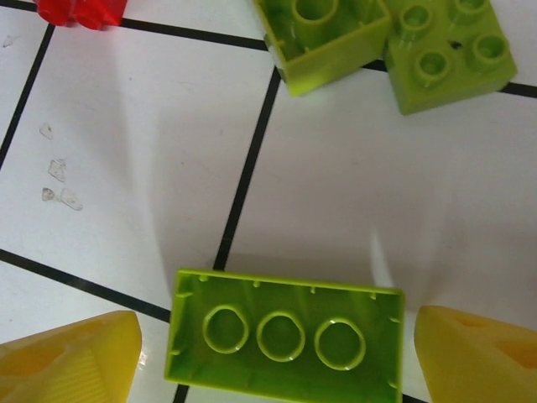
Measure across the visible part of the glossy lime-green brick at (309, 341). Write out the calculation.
Real span ~ 6.3 cm
Edge pixels: (170, 328), (401, 351)
Span in the image = sqrt((401 - 170)**2 + (351 - 328)**2) = 232 px
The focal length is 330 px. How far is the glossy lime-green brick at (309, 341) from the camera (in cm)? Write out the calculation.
Distance = focal length * real span / span in the image = 330 * 6.3 / 232 = 9.0 cm
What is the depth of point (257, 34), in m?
0.120
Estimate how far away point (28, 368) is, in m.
0.071
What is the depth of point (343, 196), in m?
0.106
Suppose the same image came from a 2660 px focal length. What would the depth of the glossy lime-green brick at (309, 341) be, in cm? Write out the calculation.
Distance = focal length * real span / span in the image = 2660 * 6.3 / 232 = 72.2 cm
